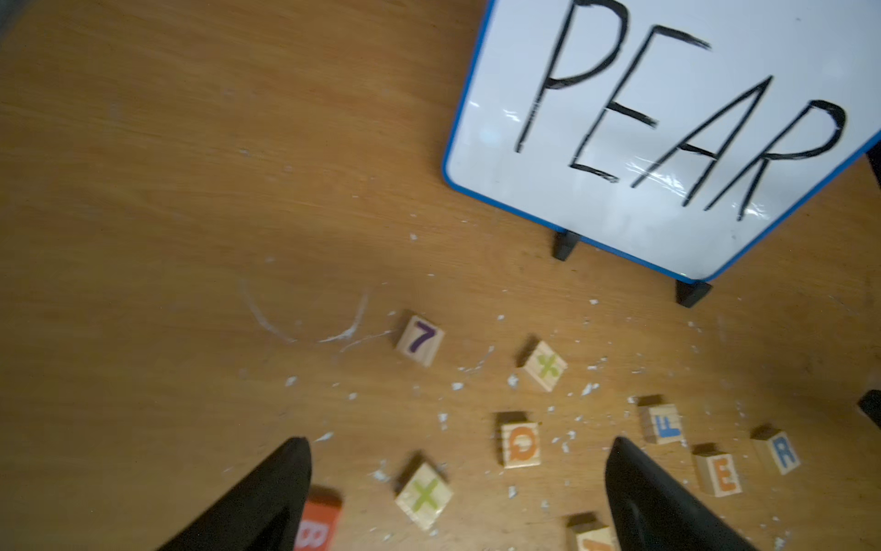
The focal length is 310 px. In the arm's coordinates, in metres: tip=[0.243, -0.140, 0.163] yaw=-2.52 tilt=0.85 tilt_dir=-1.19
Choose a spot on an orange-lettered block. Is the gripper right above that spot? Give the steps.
Orange-lettered block: pixel (316, 531)
Spot straight below the gripper: (393, 417)
Offset right in the picture ≈ -0.047 m
Offset up in the picture ≈ -0.061 m
Picture right, in the arm's axes = (cos(yaw), sin(yaw)) = (cos(-2.52), sin(-2.52)) = (-0.813, -0.582)
Picture up, in the arm's axes = (-sin(yaw), cos(yaw)) = (0.582, -0.813)
Move = offset right · picture right + offset up · picture up = -0.047 · (-0.813, -0.582) + (-0.061) · (0.582, -0.813) = (0.003, 0.077) m
Goal = tip + move = (0.243, -0.140) + (0.003, 0.077) = (0.246, -0.063) m
Distance to move = √(0.003² + 0.077²) = 0.077 m
Lined up (within 0.02 m)? 0.077 ≥ 0.02, so no
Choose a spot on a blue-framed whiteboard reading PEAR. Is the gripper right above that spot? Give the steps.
Blue-framed whiteboard reading PEAR: pixel (653, 125)
Spot straight below the gripper: (393, 417)
Offset right in the picture ≈ 0.178 m
Offset up in the picture ≈ 0.201 m
Picture right, in the arm's axes = (cos(yaw), sin(yaw)) = (cos(-2.52), sin(-2.52)) = (-0.813, -0.582)
Picture up, in the arm's axes = (-sin(yaw), cos(yaw)) = (0.582, -0.813)
Move = offset right · picture right + offset up · picture up = 0.178 · (-0.813, -0.582) + 0.201 · (0.582, -0.813) = (-0.028, -0.267) m
Goal = tip + move = (0.243, -0.140) + (-0.028, -0.267) = (0.215, -0.407) m
Distance to move = √((-0.028)² + (-0.267)²) = 0.268 m
Lined up (within 0.02 m)? 0.268 ≥ 0.02, so no
